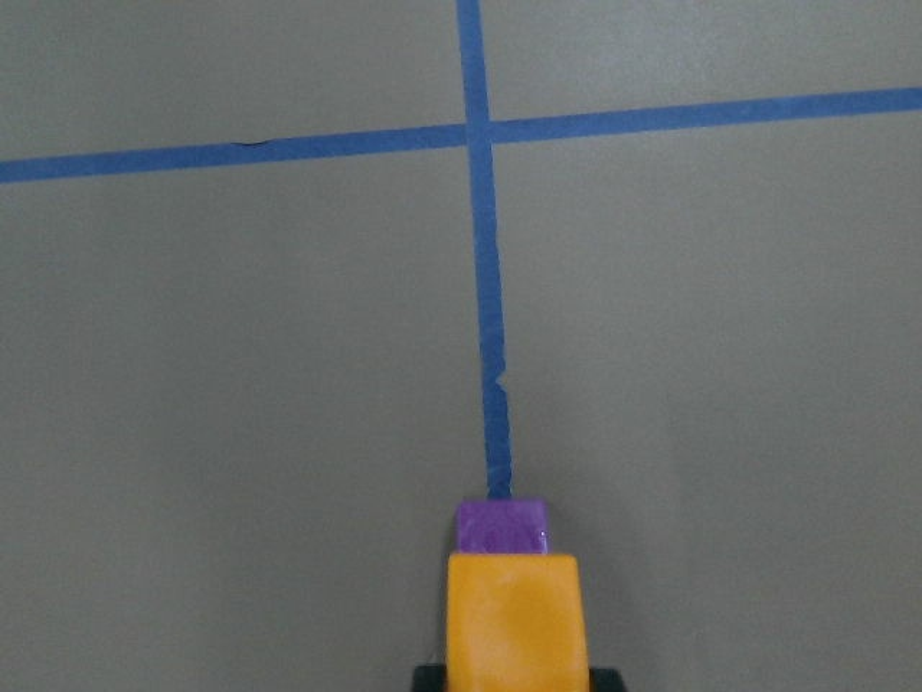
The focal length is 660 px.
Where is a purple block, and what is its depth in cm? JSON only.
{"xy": [491, 525], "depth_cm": 23.9}
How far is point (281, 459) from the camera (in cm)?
26.5
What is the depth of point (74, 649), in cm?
25.8
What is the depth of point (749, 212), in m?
0.270
